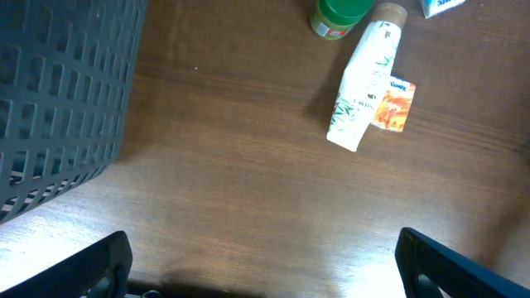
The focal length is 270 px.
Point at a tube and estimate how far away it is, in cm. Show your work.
Location: (365, 82)
Endpoints: (347, 66), (388, 83)
Span in pixels = sqrt((388 - 347)^2 + (83 - 66)^2) = 44 px
Actual span ≈ 6.5 cm
Depth = focal length * actual span / span in pixels = 270 * 6.5 / 44 = 39.9 cm
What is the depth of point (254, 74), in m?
0.416
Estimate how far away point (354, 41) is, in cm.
42.0
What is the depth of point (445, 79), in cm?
42.9
